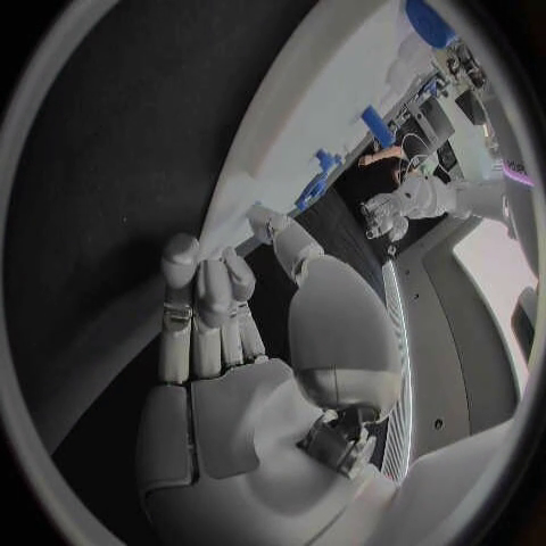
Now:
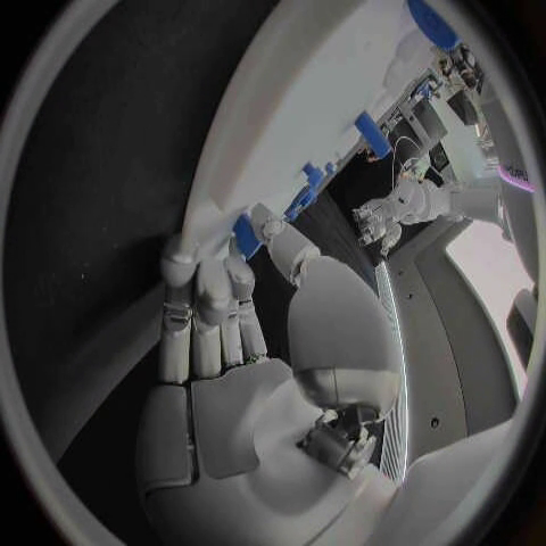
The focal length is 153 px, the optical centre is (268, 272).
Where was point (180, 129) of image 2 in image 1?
[221, 107]
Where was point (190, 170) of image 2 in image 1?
[223, 145]
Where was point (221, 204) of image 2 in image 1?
[250, 175]
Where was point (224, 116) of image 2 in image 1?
[256, 102]
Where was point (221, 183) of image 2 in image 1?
[251, 157]
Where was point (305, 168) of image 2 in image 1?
[318, 153]
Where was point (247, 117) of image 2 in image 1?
[276, 104]
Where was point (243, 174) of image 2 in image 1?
[271, 150]
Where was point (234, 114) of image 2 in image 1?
[266, 100]
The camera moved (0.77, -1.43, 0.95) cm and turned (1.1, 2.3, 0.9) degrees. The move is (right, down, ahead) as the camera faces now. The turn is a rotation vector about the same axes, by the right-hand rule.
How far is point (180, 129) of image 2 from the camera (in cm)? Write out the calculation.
Same point in image 1: (221, 107)
Lens distortion: too large to triangulate
Depth by eye: about 3.9 cm
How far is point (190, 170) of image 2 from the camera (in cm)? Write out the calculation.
Same point in image 1: (223, 145)
Lens distortion: too large to triangulate
Depth by eye: about 5.7 cm
